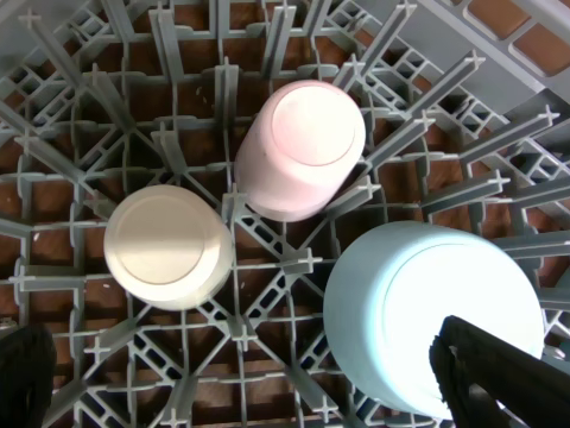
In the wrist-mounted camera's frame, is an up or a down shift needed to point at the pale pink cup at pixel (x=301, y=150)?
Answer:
up
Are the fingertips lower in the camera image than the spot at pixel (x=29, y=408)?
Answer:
no
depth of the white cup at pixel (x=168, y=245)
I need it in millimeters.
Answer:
188mm
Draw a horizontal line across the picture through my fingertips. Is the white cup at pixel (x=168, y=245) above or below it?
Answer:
above
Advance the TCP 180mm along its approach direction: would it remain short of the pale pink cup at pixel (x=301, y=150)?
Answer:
no
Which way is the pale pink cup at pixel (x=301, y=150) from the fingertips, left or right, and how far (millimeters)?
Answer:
right 32mm
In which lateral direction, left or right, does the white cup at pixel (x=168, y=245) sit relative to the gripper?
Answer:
left
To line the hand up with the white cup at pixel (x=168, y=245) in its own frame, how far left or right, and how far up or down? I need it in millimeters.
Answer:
left 34mm, then down 22mm
